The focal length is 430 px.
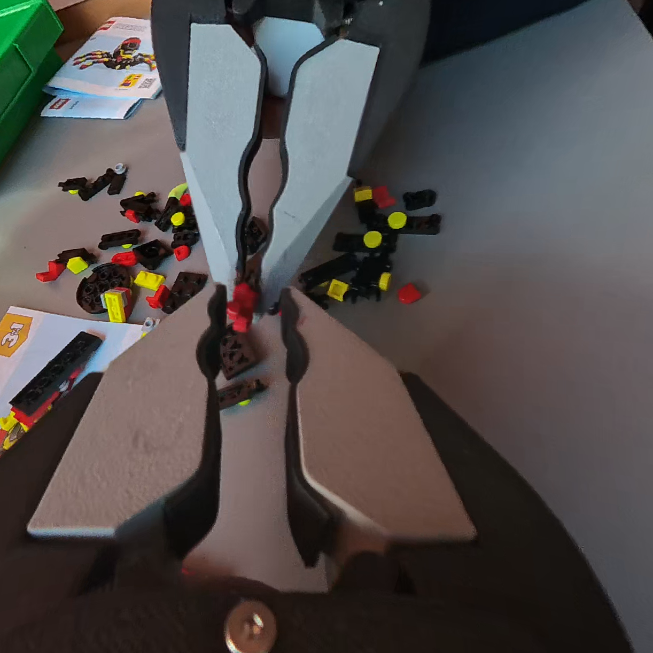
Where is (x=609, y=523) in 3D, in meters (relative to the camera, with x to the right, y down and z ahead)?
(0.081, 0.059, 0.144)

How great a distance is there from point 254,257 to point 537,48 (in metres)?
0.193

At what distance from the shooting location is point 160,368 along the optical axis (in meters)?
0.090

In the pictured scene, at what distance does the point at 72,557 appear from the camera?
0.055 meters

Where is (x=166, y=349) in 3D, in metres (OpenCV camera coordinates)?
(-0.038, 0.006, 0.096)

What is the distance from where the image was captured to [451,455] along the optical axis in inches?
3.17

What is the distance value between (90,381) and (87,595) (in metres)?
0.046

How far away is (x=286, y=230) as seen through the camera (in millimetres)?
154

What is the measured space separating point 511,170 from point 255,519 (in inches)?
7.51

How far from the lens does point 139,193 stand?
0.250 metres

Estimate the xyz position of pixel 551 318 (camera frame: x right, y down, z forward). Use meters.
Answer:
(0.081, -0.003, 0.179)

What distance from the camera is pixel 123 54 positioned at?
35.1 centimetres

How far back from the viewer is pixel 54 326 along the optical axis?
0.217 metres

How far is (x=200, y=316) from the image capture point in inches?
4.29

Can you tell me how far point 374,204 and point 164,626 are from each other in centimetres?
19.5

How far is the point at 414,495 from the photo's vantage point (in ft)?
0.237
